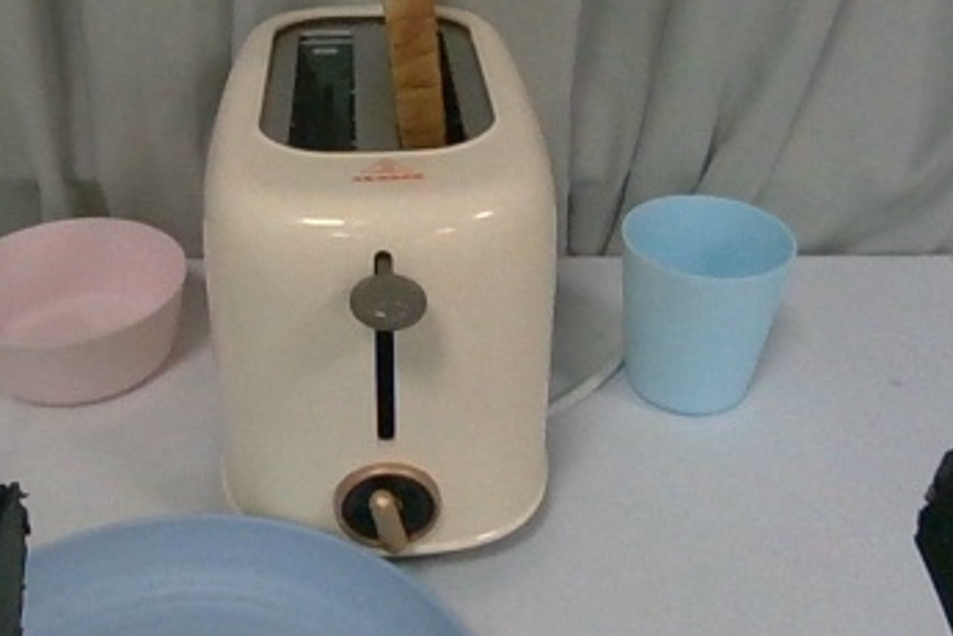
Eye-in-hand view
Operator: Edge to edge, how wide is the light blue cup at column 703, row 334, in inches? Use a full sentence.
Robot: The light blue cup at column 703, row 334 has a width of 2.6 inches.
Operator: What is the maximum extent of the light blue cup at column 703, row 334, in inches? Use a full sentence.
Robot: Taking its longest dimension, the light blue cup at column 703, row 334 measures about 4.0 inches.
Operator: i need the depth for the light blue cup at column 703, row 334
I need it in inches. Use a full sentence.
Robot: In camera coordinates, the light blue cup at column 703, row 334 has a depth of 18.9 inches.
